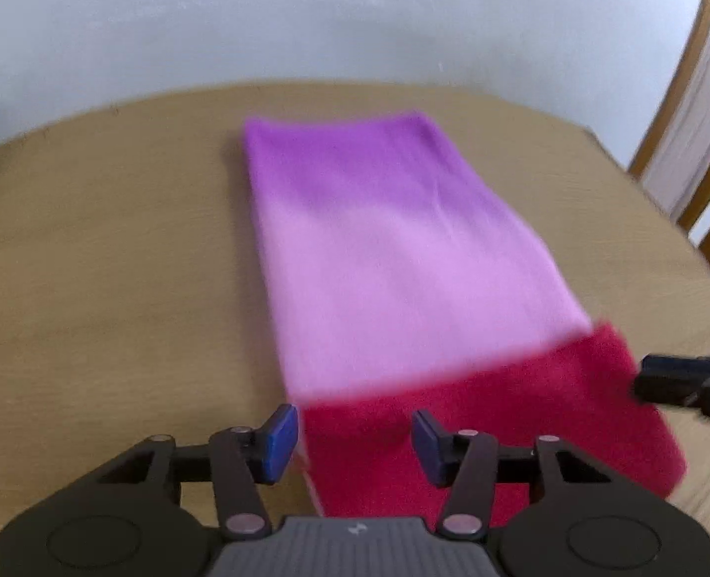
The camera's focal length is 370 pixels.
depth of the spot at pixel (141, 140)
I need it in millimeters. 379
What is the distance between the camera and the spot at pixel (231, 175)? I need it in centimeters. 34.1
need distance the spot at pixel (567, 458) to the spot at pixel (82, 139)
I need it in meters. 0.592
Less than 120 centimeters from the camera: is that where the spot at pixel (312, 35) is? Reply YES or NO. YES.
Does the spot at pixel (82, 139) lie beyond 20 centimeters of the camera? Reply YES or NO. YES.
